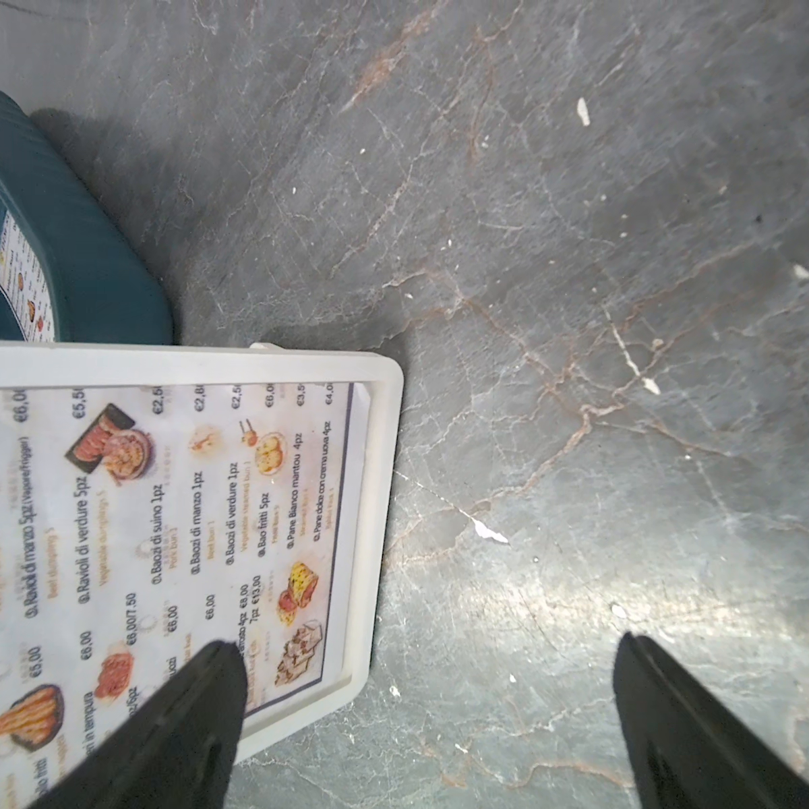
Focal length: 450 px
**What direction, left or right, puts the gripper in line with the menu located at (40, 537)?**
Left

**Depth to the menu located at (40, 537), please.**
130 mm

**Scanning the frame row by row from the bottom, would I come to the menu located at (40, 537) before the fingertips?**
No

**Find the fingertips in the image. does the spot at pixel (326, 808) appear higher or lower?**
Lower

